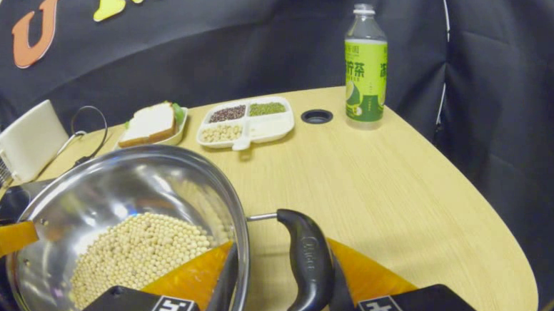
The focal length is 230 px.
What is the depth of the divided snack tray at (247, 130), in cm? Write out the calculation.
Actual size ≈ 16.3 cm
Opposite edges: (197, 132), (292, 116)
Apparent size = sqrt((292 - 197)^2 + (132 - 116)^2) = 96 px
Distance = focal length * actual size / apparent size = 230 * 16.3 / 96 = 39.1 cm
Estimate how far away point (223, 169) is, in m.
0.297
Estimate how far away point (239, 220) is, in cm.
12.5
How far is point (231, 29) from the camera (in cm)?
51.7
